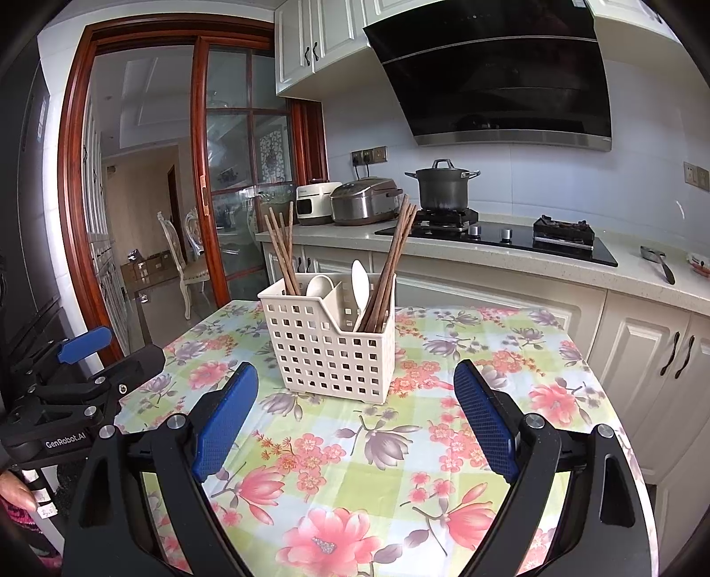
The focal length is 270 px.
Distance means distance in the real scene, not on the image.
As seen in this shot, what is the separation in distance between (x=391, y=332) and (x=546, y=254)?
522 millimetres

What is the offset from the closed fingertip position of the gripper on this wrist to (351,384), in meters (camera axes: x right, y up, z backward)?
(-0.007, -0.074, -0.193)

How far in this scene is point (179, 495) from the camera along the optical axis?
0.041 metres

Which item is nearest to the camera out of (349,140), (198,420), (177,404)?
(198,420)

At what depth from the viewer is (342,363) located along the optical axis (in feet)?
1.030

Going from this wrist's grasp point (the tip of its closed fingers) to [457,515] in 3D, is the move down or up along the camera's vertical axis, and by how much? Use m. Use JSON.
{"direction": "down", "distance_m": 0.162}

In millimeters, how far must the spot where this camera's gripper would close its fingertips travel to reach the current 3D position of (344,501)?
176

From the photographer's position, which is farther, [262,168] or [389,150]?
[262,168]

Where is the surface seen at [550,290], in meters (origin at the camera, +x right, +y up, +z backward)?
(0.485, 0.009, -0.562)

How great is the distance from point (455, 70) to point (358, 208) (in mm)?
752

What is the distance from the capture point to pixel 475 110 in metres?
0.848

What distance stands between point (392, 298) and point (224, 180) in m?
1.457

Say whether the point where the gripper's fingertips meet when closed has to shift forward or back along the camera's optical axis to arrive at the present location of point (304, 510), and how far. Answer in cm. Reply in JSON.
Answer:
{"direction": "forward", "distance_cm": 6.5}

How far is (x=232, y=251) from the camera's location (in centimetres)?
149.9

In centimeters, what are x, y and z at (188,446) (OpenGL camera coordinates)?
(-5.0, -4.5, -6.0)

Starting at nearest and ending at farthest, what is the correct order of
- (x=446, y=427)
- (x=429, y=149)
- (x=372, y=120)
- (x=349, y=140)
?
(x=446, y=427) → (x=429, y=149) → (x=372, y=120) → (x=349, y=140)

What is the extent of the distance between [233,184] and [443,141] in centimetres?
116.6

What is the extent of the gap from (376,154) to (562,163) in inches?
39.30

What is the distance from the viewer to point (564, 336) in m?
0.407

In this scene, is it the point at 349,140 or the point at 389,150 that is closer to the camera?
the point at 389,150

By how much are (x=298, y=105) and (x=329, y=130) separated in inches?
11.57

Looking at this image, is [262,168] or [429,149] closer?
[429,149]

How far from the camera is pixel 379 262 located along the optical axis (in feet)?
3.026

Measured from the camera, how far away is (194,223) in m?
3.008

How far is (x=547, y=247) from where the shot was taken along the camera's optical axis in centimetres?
63.6

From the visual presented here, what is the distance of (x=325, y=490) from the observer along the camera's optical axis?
0.712 ft

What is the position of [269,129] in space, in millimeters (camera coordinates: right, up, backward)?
(-561, 1048, -1465)
